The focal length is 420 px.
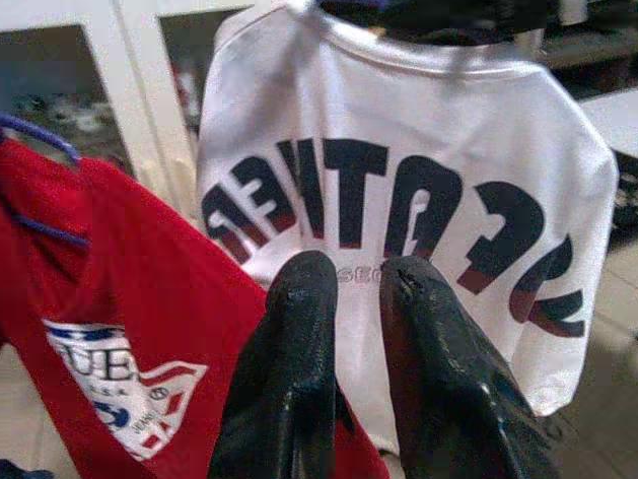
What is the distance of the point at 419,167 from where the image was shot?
0.38 m

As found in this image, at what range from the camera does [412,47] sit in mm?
319

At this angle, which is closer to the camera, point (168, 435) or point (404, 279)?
point (404, 279)

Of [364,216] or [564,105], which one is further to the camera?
[364,216]

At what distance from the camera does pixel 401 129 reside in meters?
0.37

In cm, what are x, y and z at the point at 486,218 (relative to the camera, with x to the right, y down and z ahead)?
(15.6, -1.9, 38.2)

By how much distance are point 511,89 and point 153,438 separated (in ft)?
1.43

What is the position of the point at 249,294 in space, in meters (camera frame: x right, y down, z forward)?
(-0.038, 0.030, 0.226)

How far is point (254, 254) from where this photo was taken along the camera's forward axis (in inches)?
19.56

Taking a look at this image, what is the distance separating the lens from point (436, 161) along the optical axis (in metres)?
0.37

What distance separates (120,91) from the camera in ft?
2.65

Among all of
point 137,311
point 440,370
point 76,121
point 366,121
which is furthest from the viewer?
point 76,121

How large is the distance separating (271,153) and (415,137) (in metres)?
0.15

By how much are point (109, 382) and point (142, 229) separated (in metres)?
0.21

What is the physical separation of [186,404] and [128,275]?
139 mm

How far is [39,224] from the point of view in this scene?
11.33 inches

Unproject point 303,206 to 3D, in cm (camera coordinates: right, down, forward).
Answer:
(-1.7, -3.7, 46.1)

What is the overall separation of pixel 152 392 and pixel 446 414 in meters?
0.33

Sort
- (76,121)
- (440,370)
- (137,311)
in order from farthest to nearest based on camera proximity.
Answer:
(76,121) → (137,311) → (440,370)

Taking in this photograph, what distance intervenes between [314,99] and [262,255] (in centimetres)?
19.9

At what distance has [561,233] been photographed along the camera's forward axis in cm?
35.8

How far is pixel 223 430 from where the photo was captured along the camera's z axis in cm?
6.2

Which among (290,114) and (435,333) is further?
(290,114)
